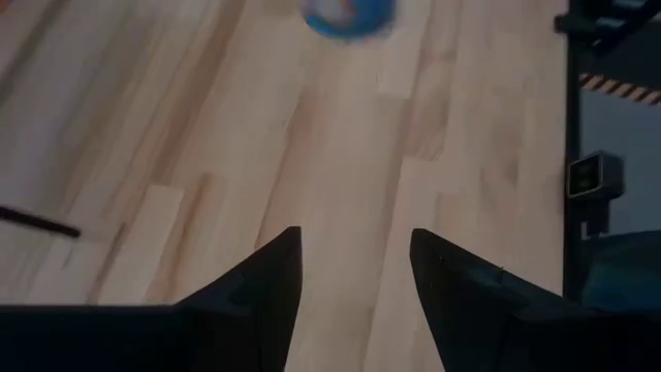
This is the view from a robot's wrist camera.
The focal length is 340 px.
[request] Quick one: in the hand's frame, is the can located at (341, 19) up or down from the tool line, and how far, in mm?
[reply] The up/down move of the end effector in its own frame that lines it up with the can located at (341, 19) is 120 millimeters up.
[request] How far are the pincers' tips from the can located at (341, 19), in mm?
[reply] That's about 438 millimeters.
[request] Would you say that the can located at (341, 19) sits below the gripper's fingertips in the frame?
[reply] No.
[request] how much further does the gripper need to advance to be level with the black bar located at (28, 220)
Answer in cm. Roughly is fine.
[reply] 23 centimeters in the pointing direction.
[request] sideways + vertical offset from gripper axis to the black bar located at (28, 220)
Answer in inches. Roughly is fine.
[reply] Move 13 inches to the left and 4 inches down.
